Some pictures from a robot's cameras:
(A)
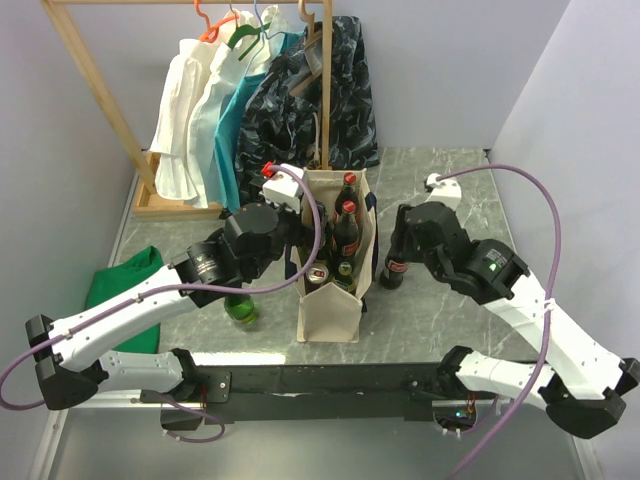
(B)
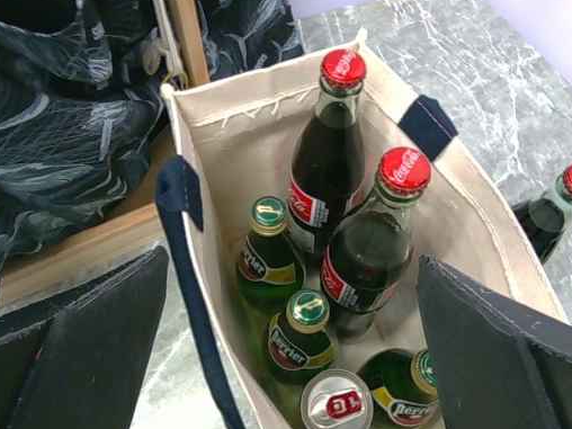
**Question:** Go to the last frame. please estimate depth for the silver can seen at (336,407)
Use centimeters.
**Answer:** 31.1

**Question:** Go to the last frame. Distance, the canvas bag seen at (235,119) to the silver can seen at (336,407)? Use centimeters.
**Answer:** 21.5

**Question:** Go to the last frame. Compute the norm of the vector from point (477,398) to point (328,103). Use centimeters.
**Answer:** 21.8

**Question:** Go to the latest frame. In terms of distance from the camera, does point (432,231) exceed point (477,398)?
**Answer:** yes

